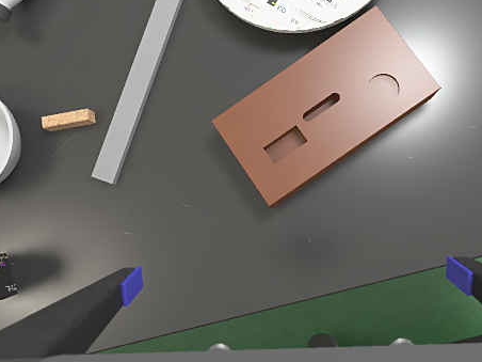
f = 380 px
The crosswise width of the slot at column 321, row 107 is 0.01 m.
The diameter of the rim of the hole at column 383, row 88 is 0.03 m.
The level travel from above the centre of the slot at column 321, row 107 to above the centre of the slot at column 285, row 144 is 0.05 m.
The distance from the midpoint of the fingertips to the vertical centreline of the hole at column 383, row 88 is 0.18 m.
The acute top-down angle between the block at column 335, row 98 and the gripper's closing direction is 32°.
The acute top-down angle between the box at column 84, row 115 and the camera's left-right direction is 8°.
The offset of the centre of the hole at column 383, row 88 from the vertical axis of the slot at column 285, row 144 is 0.11 m.
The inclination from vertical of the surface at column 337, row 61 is 90°.
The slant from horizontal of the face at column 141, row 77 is 0°.
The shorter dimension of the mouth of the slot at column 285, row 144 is 0.02 m.
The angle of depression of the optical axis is 77°.
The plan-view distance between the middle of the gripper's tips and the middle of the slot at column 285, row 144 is 0.10 m.
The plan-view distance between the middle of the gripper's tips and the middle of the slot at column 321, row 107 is 0.14 m.
